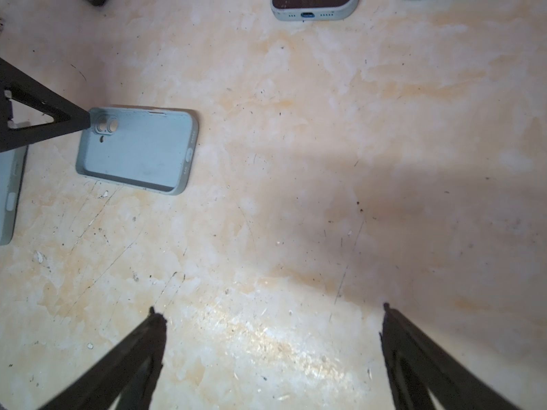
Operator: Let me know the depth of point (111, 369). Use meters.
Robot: 0.066m
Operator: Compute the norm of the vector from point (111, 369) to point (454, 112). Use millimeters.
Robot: 210mm
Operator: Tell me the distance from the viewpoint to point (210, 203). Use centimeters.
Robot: 20.2cm
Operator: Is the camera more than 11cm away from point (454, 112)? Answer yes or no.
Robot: yes
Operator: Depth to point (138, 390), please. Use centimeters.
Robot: 8.1cm
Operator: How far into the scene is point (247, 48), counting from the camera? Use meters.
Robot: 0.207m
